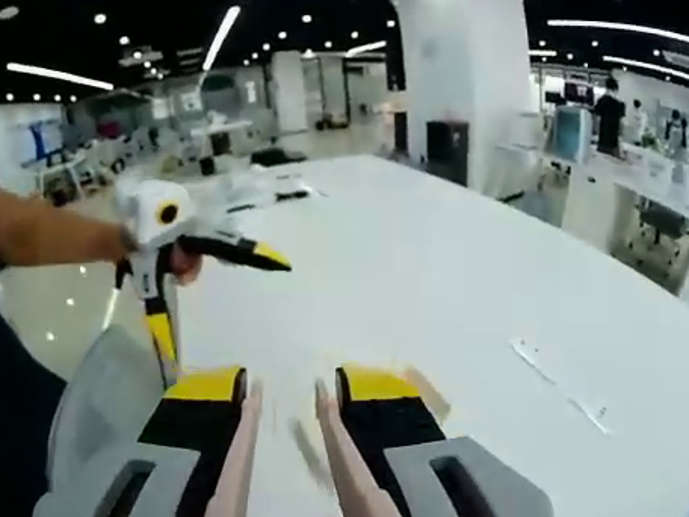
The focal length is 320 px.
[request] What distance separates the spot at pixel [310, 108] from the camera?
[A] 561.3 centimetres
[B] 290.8 centimetres
[reply] [A] 561.3 centimetres
[request] Which of the spot at pixel [85, 179] or the spot at pixel [319, 222] is the shorter distance from the camera?
[A] the spot at pixel [85, 179]
[B] the spot at pixel [319, 222]
[reply] [B] the spot at pixel [319, 222]
[request] Estimate the camera's range to the spot at pixel [363, 221].
[A] 108.7 centimetres
[B] 49.9 centimetres
[reply] [A] 108.7 centimetres
[request] Check whether the distance from the camera to the spot at pixel [162, 277] is below 10 centimetres.
[A] No
[B] Yes
[reply] [A] No
[request] please estimate depth for the spot at pixel [130, 218]
[A] 27.1 centimetres
[B] 39.0 centimetres
[C] 56.2 centimetres
[D] 18.8 centimetres
[reply] [A] 27.1 centimetres
[request] distance camera the spot at pixel [74, 328]
[A] 386.7 centimetres
[B] 1854.5 centimetres
[C] 846.9 centimetres
[D] 176.6 centimetres
[reply] [D] 176.6 centimetres
[request] Next, the distance between the spot at pixel [162, 277] and the spot at pixel [319, 222].
[A] 18.2 centimetres
[B] 80.6 centimetres
[C] 38.3 centimetres
[D] 169.7 centimetres
[reply] [B] 80.6 centimetres
[request] What is the direct line distance between the spot at pixel [85, 179] and the spot at pixel [74, 328]?
[A] 428.0 centimetres
[B] 894.9 centimetres
[reply] [A] 428.0 centimetres
